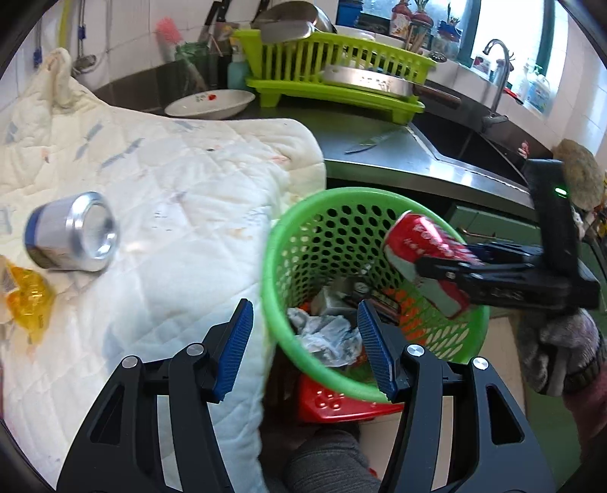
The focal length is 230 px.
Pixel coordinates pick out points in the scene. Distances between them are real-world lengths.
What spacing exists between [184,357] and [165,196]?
198 mm

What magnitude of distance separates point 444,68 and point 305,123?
2.113 feet

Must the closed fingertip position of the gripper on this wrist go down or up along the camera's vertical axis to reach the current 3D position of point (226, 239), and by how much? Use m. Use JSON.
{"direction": "up", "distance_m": 0.039}

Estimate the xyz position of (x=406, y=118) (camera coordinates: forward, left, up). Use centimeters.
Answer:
(44.5, -23.1, 29.0)

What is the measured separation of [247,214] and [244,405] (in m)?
0.16

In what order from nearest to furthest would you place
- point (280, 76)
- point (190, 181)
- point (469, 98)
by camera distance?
point (190, 181) < point (280, 76) < point (469, 98)

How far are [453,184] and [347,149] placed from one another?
18.6 cm

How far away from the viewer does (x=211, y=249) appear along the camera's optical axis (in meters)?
0.18

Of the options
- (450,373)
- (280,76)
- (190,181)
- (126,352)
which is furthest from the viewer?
(280,76)

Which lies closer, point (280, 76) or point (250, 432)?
point (250, 432)

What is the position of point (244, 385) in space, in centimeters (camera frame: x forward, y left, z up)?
(12.8, 3.9, -9.0)

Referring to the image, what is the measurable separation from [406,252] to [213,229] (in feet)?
0.57

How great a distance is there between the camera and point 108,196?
20.5 cm

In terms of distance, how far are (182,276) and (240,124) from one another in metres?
0.26

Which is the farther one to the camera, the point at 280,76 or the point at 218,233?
the point at 280,76

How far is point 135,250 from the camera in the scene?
16.6 centimetres

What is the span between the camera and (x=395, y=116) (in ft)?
1.45

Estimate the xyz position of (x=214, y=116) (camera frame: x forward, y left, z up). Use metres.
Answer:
(0.345, 0.159, 0.226)

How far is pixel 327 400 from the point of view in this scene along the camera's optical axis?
0.34 meters

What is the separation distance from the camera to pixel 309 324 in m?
0.31

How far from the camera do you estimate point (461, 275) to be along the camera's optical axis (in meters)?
0.14

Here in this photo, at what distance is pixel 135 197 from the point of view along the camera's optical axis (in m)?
0.21

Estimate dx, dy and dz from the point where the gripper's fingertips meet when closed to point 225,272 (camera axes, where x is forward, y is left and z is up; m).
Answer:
(0.036, 0.059, 0.014)

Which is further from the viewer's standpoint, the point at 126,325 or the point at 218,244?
the point at 218,244

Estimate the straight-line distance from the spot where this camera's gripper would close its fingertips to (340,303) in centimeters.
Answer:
23.8

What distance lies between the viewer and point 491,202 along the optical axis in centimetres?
33.9

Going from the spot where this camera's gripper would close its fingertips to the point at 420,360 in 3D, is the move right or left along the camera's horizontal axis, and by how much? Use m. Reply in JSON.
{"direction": "right", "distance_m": 0.041}
